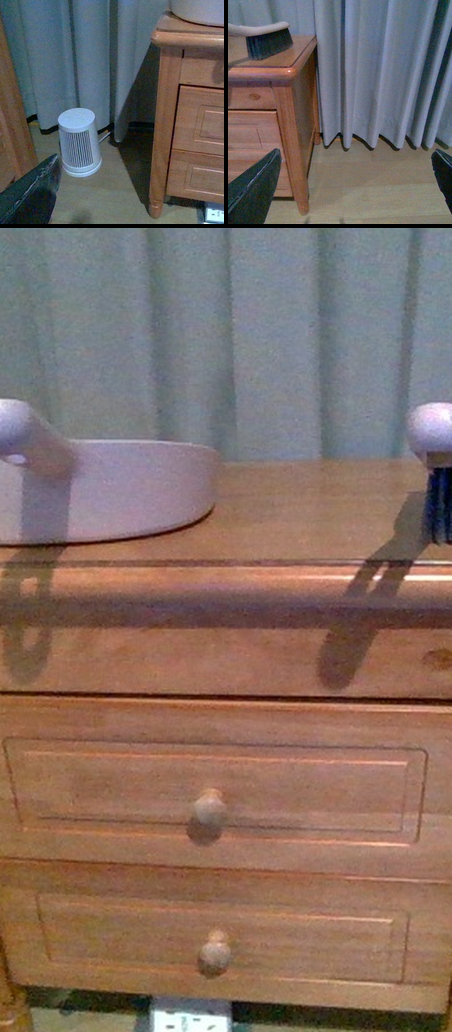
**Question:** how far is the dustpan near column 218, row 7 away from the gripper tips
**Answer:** 36.1 centimetres

